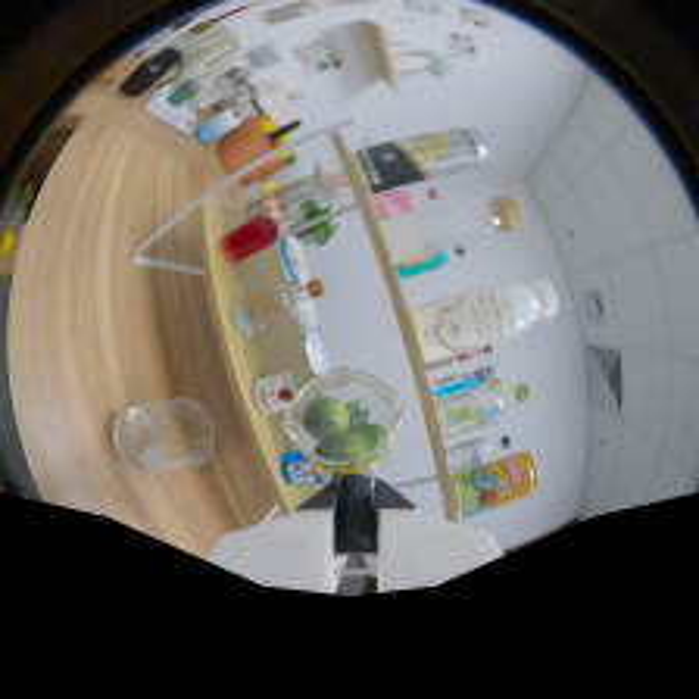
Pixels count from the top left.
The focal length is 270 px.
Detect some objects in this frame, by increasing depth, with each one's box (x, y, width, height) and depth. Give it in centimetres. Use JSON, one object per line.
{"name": "white bottle", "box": [412, 278, 147, 84], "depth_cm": 21.3}
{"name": "wooden shelf", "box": [331, 134, 128, 387], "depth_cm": 21.3}
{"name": "clear plastic bottle", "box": [356, 128, 134, 65], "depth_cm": 21.6}
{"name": "orange can", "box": [452, 452, 85, 66], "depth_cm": 21.6}
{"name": "clear plastic bottle", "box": [437, 378, 69, 62], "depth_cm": 22.6}
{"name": "clear plastic bottle", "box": [234, 278, 91, 56], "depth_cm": 25.5}
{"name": "clear plastic bottle", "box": [446, 437, 50, 37], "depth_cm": 32.0}
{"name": "wooden shelf", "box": [203, 200, 118, 312], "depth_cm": 36.0}

